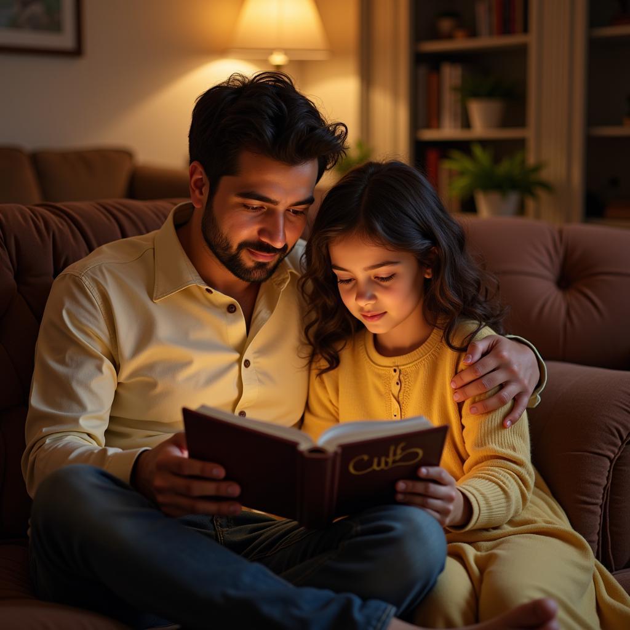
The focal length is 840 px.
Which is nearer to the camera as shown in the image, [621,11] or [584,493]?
[584,493]

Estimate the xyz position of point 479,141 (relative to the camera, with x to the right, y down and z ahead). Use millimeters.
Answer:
(794, -838, 4059)

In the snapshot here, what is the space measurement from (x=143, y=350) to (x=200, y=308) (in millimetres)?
144

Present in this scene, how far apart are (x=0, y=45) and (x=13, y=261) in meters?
1.99

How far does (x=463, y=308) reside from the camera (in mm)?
1612

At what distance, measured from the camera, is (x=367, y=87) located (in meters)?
4.03

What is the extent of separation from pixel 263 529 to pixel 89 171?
2.08 m

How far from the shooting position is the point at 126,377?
5.01 feet

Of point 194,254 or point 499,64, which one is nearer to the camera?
point 194,254

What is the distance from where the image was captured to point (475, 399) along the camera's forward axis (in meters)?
1.49

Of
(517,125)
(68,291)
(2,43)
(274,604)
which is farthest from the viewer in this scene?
(517,125)

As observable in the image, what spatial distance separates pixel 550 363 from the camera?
1.77 m

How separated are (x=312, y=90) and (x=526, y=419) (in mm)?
3050

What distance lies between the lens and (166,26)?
3.78 meters

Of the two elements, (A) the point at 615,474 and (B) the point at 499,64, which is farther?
(B) the point at 499,64

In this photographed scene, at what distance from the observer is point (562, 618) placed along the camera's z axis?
1239 mm

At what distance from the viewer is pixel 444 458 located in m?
1.57

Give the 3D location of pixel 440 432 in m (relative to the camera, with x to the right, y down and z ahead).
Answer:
(0.18, 0.17, 1.19)

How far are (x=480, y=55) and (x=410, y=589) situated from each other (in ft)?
10.9

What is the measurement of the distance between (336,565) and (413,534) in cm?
12

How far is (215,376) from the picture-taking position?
1593 mm

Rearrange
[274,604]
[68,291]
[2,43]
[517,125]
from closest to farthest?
1. [274,604]
2. [68,291]
3. [2,43]
4. [517,125]

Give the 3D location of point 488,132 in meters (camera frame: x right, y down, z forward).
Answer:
(0.76, -0.80, 3.68)
